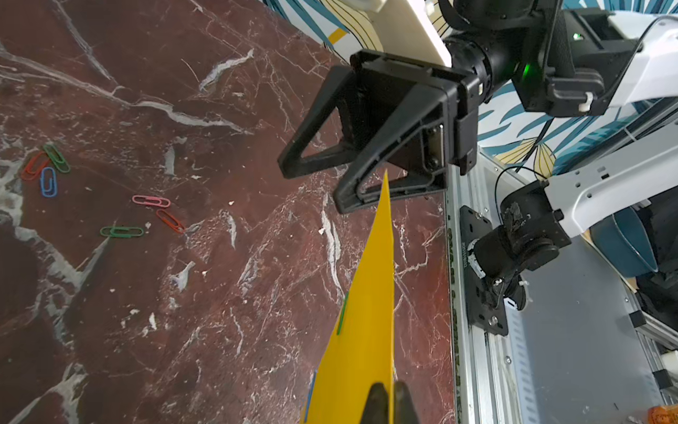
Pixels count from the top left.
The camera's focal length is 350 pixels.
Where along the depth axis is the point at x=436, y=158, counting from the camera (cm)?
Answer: 21.2 centimetres
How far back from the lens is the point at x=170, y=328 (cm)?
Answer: 29.8 centimetres
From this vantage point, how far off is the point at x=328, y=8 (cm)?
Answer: 61.5 centimetres
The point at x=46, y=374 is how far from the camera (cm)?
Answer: 25.4 centimetres
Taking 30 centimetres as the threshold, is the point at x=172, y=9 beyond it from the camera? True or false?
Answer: true
